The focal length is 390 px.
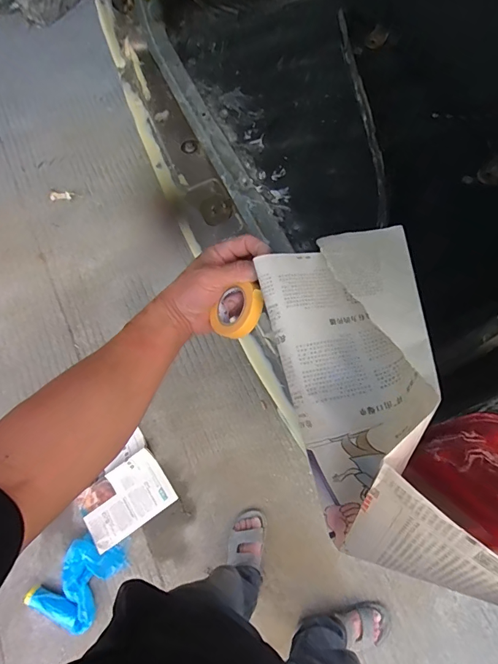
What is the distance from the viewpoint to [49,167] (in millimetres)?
1702

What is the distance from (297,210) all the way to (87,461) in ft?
2.356

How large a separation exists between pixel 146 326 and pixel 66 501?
6.80 inches

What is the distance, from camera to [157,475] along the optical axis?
4.065ft

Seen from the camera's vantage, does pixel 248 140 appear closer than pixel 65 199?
Yes

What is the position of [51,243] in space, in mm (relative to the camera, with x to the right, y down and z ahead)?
(-781, -349, 1563)

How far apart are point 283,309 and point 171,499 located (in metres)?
1.045

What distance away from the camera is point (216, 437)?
127.8 centimetres

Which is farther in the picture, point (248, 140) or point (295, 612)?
point (295, 612)

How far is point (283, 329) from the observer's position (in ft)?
1.197

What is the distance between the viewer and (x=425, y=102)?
940 mm

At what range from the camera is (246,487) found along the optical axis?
1223 mm

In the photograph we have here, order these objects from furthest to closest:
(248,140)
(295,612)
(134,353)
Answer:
(295,612)
(248,140)
(134,353)

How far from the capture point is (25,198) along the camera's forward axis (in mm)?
1686

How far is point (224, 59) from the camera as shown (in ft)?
3.514

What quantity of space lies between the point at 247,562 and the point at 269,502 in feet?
0.570

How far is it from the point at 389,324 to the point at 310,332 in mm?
77

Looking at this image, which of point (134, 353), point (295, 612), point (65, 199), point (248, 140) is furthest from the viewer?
point (65, 199)

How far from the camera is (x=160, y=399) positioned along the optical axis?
1309 mm

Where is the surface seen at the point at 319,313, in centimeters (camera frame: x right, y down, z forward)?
(6.7, -1.7, 37.3)

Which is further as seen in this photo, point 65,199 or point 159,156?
point 65,199

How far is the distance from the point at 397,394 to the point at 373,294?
88 mm

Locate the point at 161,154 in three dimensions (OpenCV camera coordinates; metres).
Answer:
(-0.230, -0.466, 1.040)
